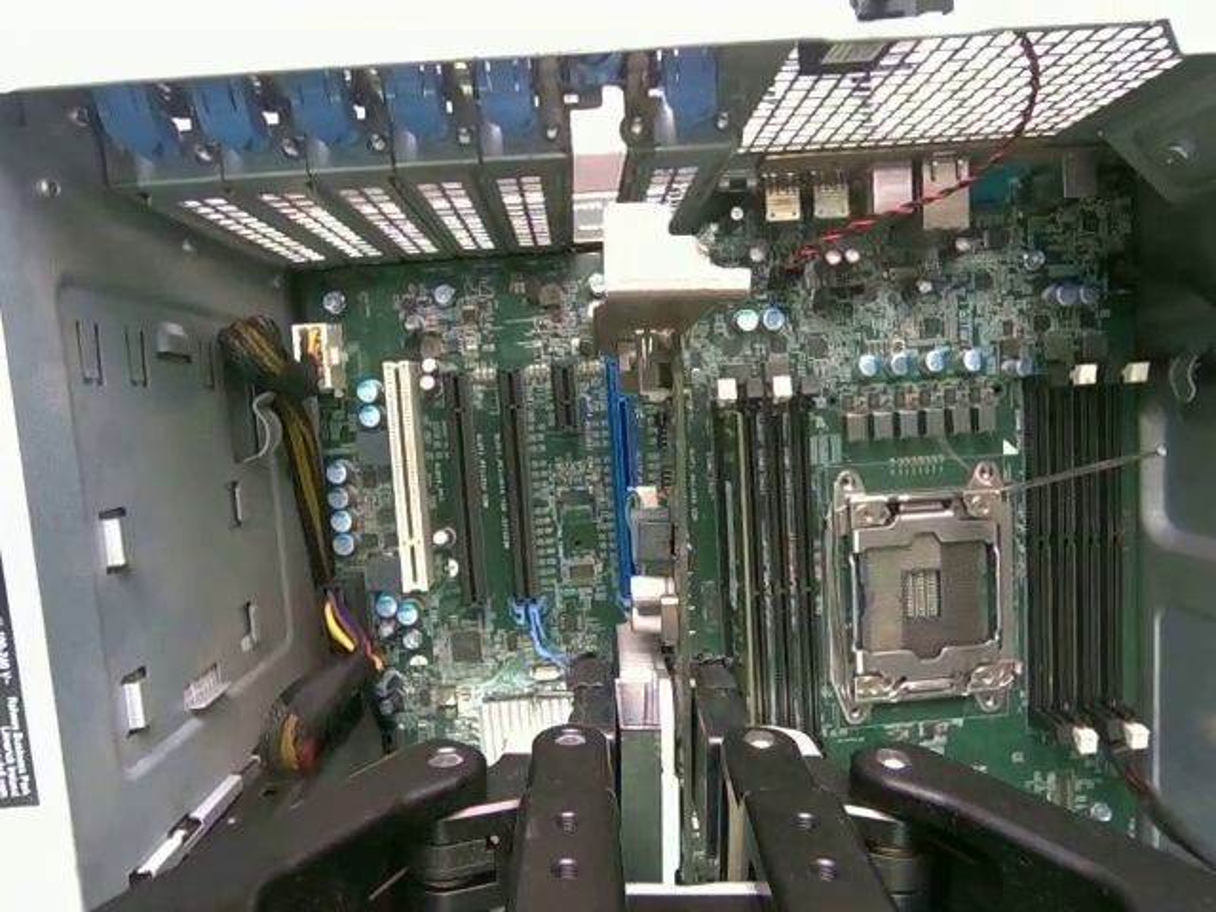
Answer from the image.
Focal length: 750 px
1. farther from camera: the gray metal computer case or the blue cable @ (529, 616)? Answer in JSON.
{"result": "blue cable"}
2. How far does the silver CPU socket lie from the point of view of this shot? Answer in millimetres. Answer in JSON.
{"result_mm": 295}
